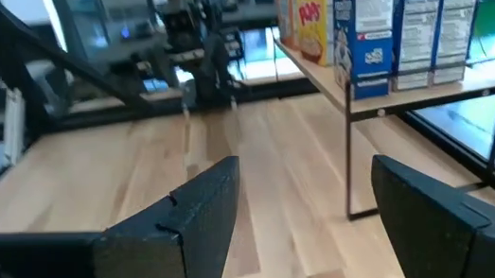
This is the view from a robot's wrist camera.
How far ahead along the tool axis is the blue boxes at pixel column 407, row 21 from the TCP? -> about 23.5 cm
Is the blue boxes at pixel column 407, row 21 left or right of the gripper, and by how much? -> right: 11.9 cm
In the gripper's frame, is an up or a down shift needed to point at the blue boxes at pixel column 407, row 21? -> up
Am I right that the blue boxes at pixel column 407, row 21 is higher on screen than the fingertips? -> yes
